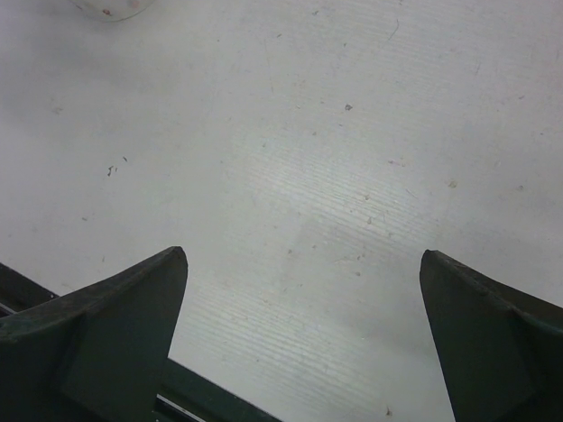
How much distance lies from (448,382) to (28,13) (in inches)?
18.34

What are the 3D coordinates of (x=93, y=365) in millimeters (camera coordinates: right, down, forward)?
(-41, 34, 88)

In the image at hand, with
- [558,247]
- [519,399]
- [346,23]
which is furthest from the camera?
[346,23]

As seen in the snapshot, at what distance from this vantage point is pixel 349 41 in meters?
0.296

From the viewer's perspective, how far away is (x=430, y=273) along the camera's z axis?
13.4cm

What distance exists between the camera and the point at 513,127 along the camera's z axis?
0.254m

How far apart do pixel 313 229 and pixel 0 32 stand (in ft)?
1.197

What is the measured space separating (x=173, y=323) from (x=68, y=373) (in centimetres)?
6.0

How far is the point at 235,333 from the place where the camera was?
0.283 meters

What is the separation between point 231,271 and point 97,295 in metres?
0.194

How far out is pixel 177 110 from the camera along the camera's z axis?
32.6cm

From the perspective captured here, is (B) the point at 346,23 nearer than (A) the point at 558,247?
No

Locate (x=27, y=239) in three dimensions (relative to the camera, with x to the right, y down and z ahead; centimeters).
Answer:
(-21.4, 2.4, 34.4)

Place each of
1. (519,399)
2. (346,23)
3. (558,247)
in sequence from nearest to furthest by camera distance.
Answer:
(519,399)
(558,247)
(346,23)

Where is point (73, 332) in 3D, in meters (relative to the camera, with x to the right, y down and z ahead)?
(-0.041, 0.024, 0.081)

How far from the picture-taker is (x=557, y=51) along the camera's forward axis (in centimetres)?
25.4

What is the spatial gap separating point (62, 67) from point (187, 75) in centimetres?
12.6

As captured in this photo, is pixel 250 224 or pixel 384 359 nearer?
pixel 384 359

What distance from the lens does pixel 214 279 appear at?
0.293 metres

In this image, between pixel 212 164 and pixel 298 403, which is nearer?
pixel 298 403

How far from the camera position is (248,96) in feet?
1.020

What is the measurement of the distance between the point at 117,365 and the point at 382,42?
0.277 metres

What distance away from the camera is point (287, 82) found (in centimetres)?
30.4
